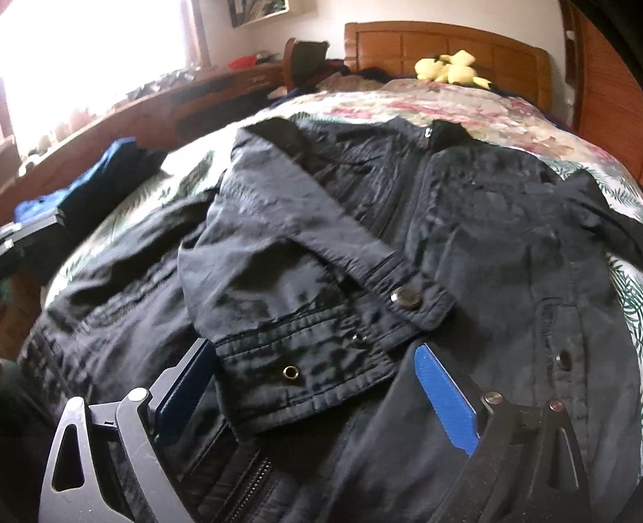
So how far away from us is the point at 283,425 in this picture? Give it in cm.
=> I'd say 9.5 cm.
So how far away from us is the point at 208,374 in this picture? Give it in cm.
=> I'd say 9.7 cm.
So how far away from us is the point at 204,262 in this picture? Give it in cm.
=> I'd say 15.9 cm.
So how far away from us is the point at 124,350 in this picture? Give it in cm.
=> I'd say 11.6 cm.
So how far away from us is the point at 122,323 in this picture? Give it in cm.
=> I'd say 13.6 cm.
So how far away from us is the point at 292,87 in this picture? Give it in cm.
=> I'd say 111.4 cm.
